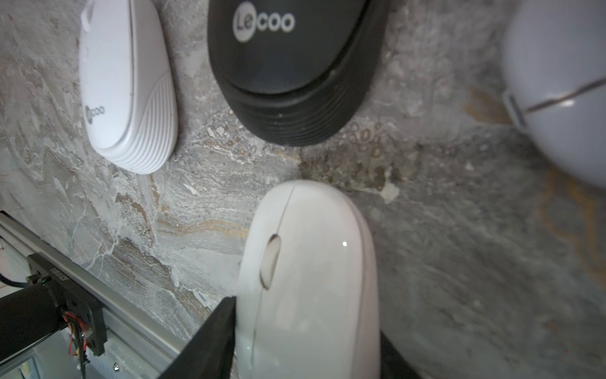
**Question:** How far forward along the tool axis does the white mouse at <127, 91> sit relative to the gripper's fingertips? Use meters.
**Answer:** 0.046

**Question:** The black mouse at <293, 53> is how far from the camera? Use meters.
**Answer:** 0.056

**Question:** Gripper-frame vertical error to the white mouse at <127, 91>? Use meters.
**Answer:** 0.081 up

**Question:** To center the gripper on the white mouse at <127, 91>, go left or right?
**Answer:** left

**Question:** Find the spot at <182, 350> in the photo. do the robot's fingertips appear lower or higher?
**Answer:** higher

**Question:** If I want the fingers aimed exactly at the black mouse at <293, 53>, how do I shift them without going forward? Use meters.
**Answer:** 0.000 right / 0.092 up

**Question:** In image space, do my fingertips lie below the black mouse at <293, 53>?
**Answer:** yes

